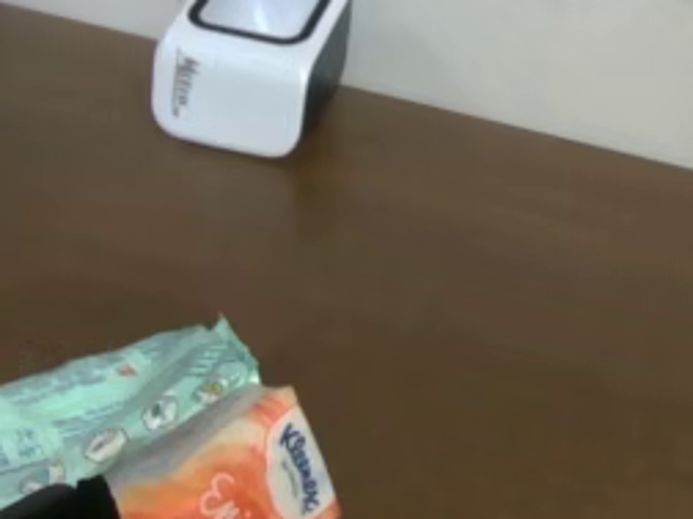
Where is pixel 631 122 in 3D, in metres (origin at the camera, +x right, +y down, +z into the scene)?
(0.198, -0.096, 0.598)

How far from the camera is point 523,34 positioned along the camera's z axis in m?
0.596

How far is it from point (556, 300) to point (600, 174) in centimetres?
16.4

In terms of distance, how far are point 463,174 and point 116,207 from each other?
20.1 cm

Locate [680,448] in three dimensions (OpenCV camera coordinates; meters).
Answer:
(0.139, 0.080, 0.359)

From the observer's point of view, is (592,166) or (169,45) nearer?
(169,45)

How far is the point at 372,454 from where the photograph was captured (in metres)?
0.350

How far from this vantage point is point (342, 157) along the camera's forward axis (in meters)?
0.562

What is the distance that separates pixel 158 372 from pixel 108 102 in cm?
30.9

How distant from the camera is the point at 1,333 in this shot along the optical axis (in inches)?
15.75

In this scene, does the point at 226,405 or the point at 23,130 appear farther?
the point at 23,130

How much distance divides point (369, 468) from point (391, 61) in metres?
0.372

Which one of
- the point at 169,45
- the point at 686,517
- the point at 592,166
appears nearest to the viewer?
the point at 686,517

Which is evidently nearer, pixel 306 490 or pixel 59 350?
pixel 306 490

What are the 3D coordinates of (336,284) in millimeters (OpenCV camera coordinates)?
(-3, 12, 444)

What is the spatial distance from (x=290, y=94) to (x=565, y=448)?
0.882ft

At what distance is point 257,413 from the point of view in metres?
0.290

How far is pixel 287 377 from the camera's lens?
15.16 inches

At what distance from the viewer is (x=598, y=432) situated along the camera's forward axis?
1.198 feet

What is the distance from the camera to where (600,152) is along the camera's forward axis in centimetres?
60.5

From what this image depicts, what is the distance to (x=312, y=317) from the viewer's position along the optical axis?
16.59 inches

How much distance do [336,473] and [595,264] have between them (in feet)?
0.682

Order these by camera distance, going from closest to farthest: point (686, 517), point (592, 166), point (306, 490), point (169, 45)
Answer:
point (306, 490) → point (686, 517) → point (169, 45) → point (592, 166)
